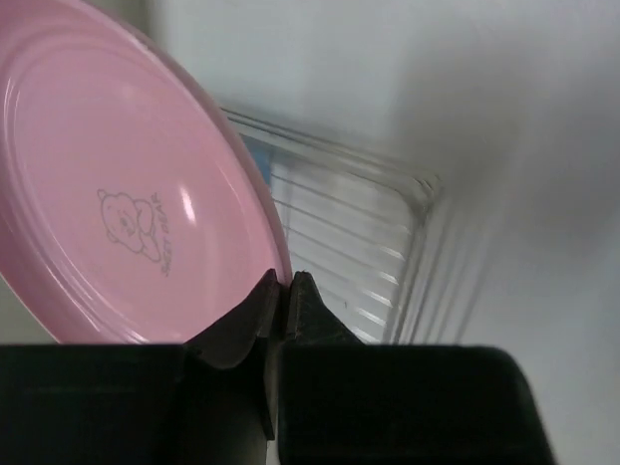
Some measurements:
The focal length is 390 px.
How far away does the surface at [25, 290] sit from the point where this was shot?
Its depth is about 21.3 centimeters.

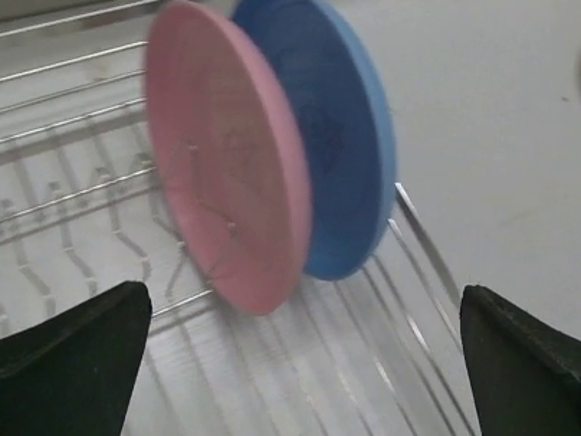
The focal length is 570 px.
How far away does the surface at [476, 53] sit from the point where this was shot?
Its depth is about 59.2 centimeters.

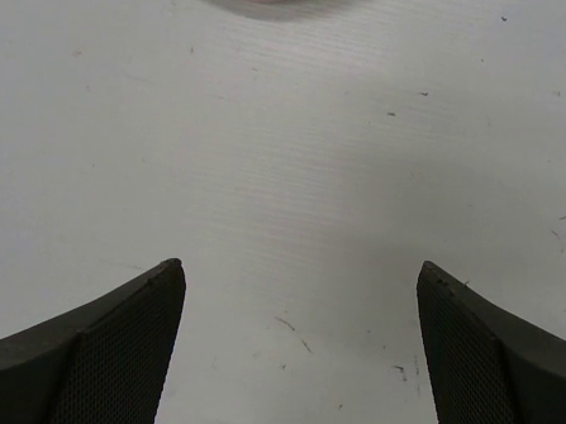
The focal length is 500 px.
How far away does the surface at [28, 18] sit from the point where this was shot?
Its depth is about 32.7 centimeters.

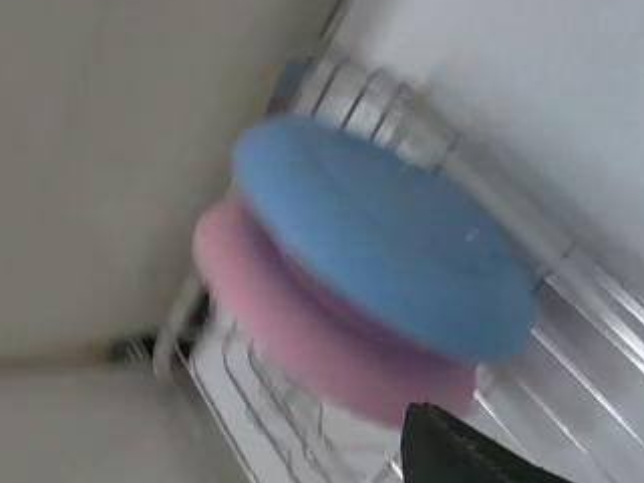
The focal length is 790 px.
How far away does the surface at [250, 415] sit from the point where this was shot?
Its depth is about 73.0 centimeters.

